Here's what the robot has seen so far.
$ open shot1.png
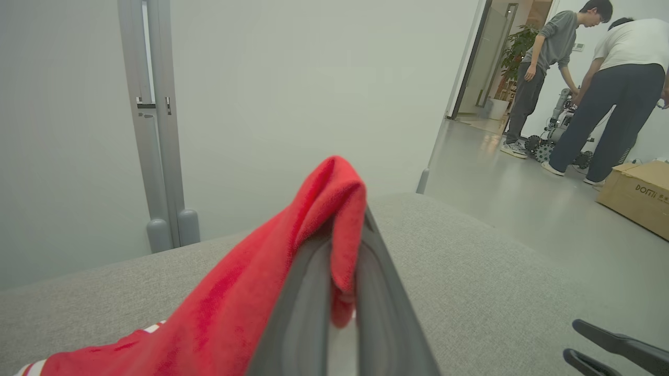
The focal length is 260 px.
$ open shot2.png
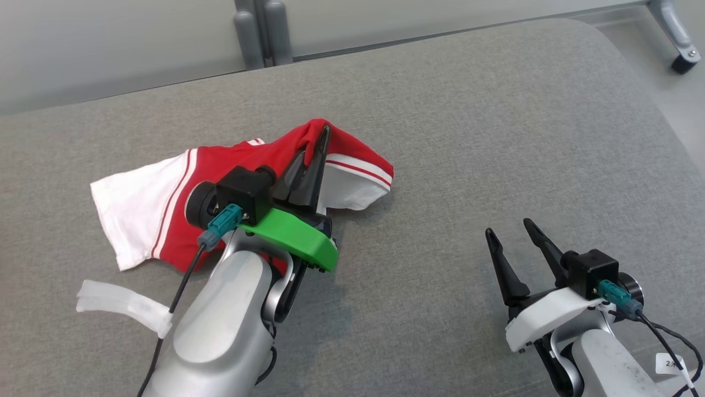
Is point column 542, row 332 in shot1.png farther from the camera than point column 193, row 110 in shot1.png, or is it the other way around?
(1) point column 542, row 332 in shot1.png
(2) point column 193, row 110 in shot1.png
(2)
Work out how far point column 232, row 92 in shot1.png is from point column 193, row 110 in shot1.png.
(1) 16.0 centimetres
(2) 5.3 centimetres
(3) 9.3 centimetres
(3)
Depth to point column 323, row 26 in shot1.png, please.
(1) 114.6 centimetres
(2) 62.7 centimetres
(2)
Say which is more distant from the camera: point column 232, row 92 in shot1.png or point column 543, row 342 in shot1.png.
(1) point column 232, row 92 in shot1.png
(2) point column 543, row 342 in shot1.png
(1)
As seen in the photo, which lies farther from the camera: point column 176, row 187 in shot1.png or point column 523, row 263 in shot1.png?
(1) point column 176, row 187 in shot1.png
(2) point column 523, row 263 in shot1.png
(1)
